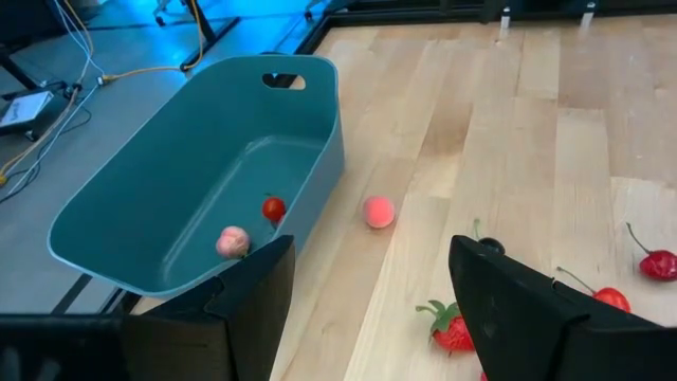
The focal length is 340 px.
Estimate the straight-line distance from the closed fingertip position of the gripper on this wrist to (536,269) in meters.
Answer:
0.25

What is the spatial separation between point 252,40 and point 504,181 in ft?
9.60

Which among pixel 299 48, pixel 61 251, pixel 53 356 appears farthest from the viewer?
pixel 299 48

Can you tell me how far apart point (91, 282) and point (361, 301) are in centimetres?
182.1

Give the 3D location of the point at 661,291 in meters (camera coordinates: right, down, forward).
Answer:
(0.246, 0.075, 0.261)

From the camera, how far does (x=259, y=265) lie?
0.08m

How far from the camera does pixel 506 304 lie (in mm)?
73

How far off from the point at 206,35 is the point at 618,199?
328.6cm

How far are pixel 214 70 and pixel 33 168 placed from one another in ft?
9.20

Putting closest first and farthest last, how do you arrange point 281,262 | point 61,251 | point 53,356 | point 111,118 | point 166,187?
point 53,356 → point 281,262 → point 61,251 → point 166,187 → point 111,118

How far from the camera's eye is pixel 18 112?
2.73 meters

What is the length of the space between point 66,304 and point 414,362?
1898 millimetres

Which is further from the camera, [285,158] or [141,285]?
[285,158]

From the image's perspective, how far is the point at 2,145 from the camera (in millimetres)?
2684

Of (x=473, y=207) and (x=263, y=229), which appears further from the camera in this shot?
(x=263, y=229)

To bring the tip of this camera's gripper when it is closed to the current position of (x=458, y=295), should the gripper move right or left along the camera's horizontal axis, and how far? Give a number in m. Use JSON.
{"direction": "right", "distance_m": 0.023}

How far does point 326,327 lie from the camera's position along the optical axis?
0.994ft

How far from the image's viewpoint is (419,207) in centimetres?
35.9

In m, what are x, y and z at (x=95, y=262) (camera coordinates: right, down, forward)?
(-0.217, 0.061, 0.299)

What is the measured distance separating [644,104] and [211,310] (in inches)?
19.36

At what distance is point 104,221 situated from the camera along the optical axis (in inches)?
12.69

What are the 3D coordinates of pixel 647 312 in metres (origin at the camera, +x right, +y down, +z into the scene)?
(0.230, 0.089, 0.254)

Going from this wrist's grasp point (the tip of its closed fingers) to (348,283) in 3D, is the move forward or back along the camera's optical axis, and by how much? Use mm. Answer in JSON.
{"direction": "forward", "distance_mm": 215}

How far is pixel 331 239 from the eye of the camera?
359mm

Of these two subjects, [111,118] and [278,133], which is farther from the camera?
[111,118]

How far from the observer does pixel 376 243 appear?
34.4 centimetres

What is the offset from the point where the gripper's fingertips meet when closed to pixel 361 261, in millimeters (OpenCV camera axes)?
(9, 47, 225)
